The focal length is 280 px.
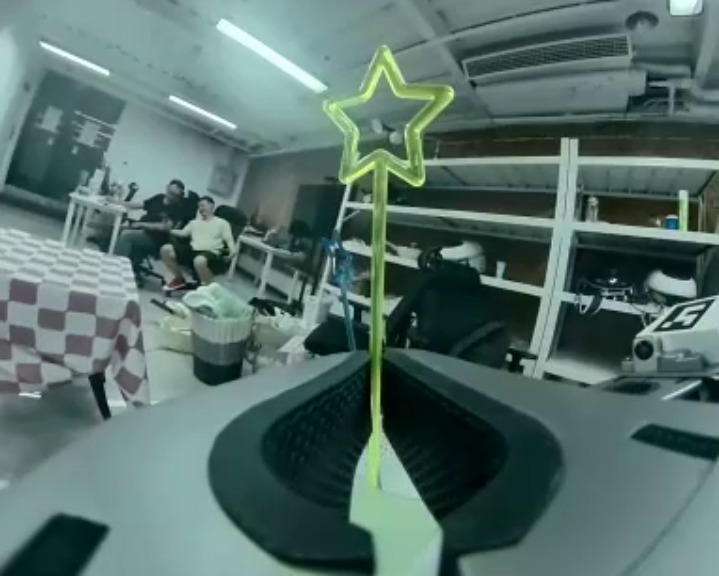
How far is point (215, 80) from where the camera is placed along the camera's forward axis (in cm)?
321.6

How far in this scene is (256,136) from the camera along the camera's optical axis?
16.338 ft

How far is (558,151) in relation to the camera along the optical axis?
2.02 metres

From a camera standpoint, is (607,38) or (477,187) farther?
(477,187)

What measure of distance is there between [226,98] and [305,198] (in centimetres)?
231.5

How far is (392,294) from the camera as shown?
108.56 inches

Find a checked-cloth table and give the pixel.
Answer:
[36, 317]

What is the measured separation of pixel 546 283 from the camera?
5.157ft

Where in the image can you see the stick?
[377, 354]

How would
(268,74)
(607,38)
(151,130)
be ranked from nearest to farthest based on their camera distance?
(607,38) → (268,74) → (151,130)

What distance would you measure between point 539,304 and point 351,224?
6.692 feet

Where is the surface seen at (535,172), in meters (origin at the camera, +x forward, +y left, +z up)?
(1.785, -1.327, 0.810)

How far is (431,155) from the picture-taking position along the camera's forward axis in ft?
7.86

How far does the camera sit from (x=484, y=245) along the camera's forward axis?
7.933 feet

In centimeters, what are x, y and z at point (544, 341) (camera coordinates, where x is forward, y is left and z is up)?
(159.3, -111.9, -37.4)

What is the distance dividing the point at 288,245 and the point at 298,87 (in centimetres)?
224.3

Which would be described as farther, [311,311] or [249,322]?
[311,311]

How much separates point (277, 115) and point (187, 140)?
7.215 ft

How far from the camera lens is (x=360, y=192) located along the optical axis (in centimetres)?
294.5
